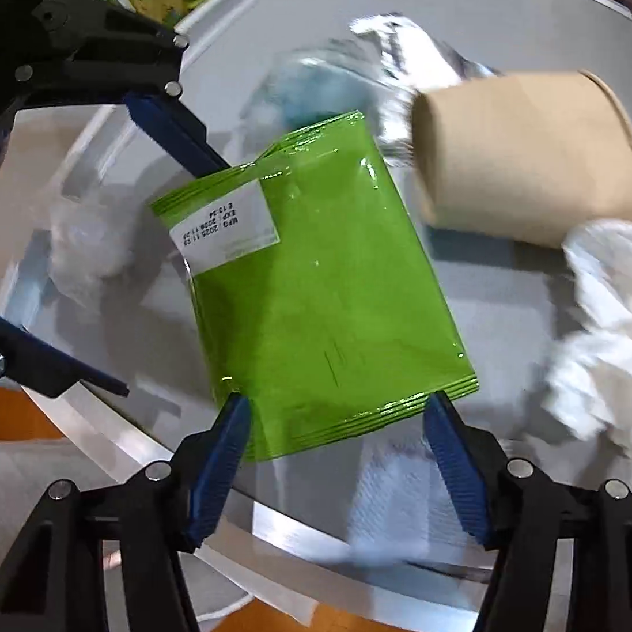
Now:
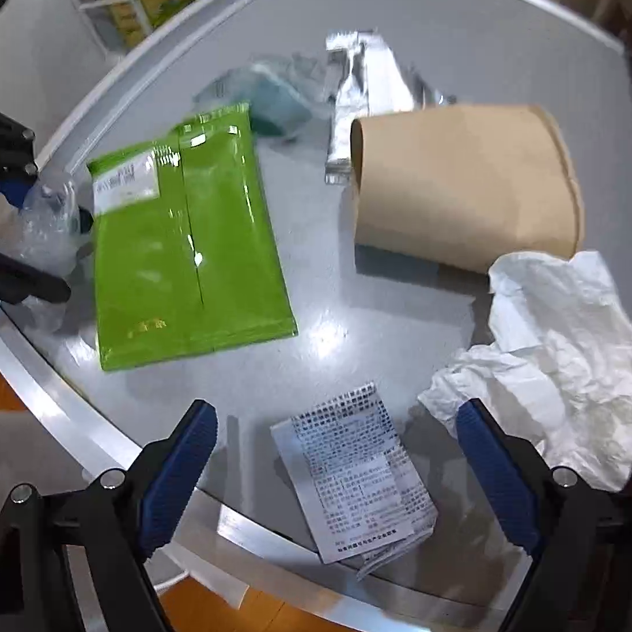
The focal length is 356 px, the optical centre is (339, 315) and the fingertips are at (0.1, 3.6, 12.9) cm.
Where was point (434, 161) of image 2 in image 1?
[511, 132]
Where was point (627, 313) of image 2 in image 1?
out of view
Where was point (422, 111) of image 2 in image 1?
[475, 85]
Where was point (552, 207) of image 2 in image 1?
[622, 174]
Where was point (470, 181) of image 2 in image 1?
[548, 151]
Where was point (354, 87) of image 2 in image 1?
[394, 67]
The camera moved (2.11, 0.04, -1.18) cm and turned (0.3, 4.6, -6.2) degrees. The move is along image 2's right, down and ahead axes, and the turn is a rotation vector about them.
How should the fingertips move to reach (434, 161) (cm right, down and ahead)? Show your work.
In image 1: (511, 132)
Lens distortion: too large to triangulate
Depth by eye ≈ 11.5 cm
Right of the camera ≈ 3.4 cm
Down from the camera ≈ -5.5 cm
Offset = (right, down, depth) − fingertips = (3.4, -5.5, 11.5) − (0.1, 3.6, 12.9) = (3.3, -9.1, -1.4) cm
Between the fingers? no
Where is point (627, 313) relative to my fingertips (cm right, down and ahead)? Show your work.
In image 1: out of view, so can't triangulate
Depth by eye ≈ 14.4 cm
Right of the camera ≈ 15.5 cm
Down from the camera ≈ -0.1 cm
Offset = (right, down, depth) − fingertips = (15.5, -0.1, 14.4) − (0.1, 3.6, 12.9) = (15.4, -3.7, 1.5) cm
Between the fingers? no
